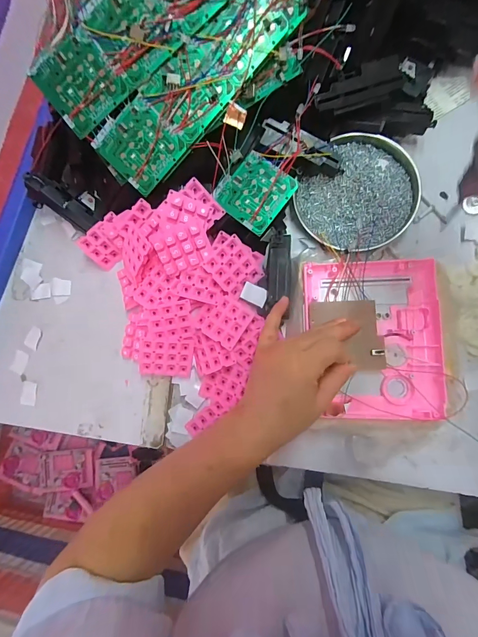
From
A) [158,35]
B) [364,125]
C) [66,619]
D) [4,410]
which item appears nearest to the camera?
[66,619]

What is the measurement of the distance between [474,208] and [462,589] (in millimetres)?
365

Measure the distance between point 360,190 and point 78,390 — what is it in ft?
1.394

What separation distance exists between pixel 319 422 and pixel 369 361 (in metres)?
0.084

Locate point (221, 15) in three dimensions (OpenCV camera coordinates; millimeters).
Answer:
(-17, -285, 299)

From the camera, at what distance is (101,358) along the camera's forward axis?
0.411m

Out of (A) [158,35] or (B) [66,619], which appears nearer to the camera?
(B) [66,619]

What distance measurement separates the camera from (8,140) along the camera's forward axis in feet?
1.369

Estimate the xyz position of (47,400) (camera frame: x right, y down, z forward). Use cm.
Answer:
(-25.1, 10.7, 41.5)

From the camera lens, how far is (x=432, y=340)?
32.3 cm

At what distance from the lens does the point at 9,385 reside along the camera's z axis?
420 mm

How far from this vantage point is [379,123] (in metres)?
0.356

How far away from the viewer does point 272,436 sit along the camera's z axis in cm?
28.1

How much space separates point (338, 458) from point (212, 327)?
0.206 meters

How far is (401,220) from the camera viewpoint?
35.6 centimetres

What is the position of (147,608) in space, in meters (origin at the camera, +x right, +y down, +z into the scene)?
(-0.074, 0.236, 0.257)

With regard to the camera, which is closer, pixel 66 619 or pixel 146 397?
pixel 66 619

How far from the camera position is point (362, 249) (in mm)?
368

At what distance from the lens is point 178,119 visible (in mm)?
329

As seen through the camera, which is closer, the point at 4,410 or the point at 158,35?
the point at 158,35

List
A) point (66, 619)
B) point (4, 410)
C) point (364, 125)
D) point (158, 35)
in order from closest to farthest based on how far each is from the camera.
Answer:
point (66, 619), point (158, 35), point (364, 125), point (4, 410)

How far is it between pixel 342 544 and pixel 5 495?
4.631 ft

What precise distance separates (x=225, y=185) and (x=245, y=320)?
0.154m
